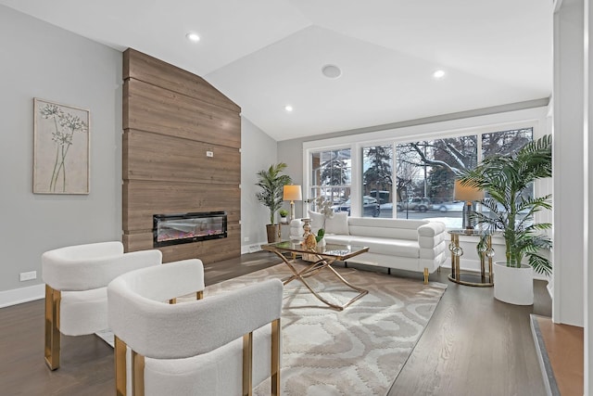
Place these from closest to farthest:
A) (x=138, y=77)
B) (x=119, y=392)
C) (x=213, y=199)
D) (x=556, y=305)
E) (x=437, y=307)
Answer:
(x=119, y=392)
(x=556, y=305)
(x=437, y=307)
(x=138, y=77)
(x=213, y=199)

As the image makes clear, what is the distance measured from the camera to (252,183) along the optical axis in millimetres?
6152

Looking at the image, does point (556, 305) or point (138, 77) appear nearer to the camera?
point (556, 305)

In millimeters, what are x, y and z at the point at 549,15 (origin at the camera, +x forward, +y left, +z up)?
(2436, -2079, 1498)

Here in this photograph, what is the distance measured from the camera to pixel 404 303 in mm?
3059

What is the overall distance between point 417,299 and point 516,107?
3.07 m

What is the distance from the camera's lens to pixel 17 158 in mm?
3213

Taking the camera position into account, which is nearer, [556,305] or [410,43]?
[556,305]

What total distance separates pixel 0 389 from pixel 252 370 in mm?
1651

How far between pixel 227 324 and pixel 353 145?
16.4 feet

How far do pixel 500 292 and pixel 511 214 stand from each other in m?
0.84

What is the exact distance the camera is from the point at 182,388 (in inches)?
43.4

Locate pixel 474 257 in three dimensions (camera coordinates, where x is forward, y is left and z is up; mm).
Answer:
(4359, -2620, -871)

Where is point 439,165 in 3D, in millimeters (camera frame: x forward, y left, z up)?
(4895, -2361, 535)

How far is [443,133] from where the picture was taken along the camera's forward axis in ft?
15.6

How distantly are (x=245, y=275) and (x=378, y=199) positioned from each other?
9.28ft

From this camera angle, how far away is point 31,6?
3.17m

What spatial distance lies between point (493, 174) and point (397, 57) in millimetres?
1830

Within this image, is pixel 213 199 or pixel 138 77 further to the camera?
pixel 213 199

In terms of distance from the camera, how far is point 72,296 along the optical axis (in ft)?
6.35

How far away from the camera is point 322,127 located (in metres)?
5.88

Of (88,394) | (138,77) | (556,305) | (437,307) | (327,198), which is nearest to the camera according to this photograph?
(88,394)

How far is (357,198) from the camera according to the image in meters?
5.68
